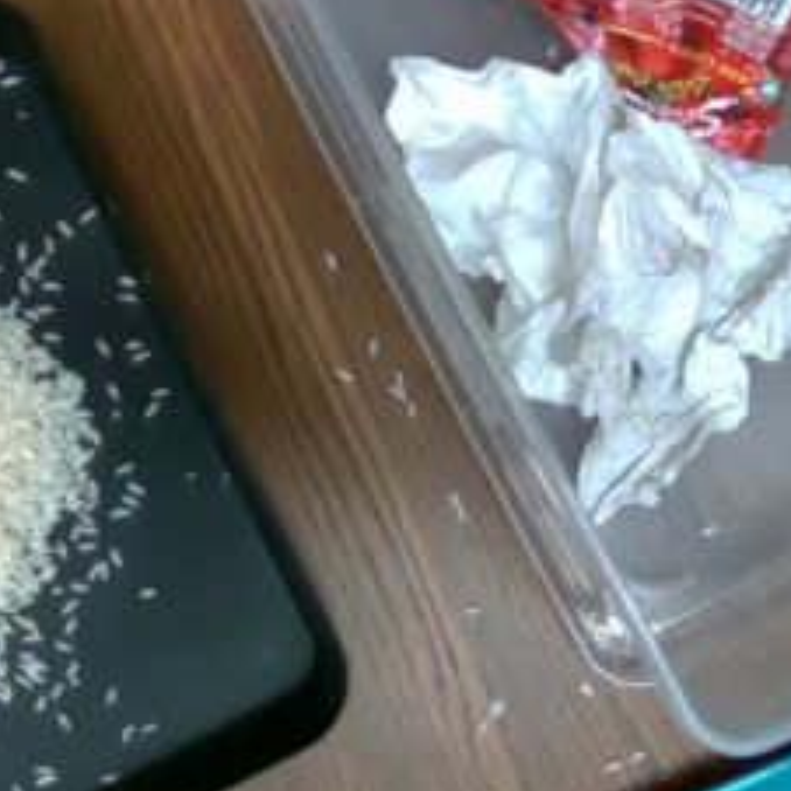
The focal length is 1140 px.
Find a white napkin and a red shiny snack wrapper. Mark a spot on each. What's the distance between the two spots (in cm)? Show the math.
White napkin: at (659, 246), depth ≈ 38.1 cm
Red shiny snack wrapper: at (698, 12), depth ≈ 38.7 cm
Offset across the image ≈ 8.2 cm
Depth offset = 38.7 − 38.1 = 0.6 cm
Total distance = √(offset across the image² + depth offset²) = √(8.2² + 0.6²) = 8.2 cm
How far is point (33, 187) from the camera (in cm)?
40.0
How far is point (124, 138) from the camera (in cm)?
40.7
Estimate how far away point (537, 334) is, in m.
0.378
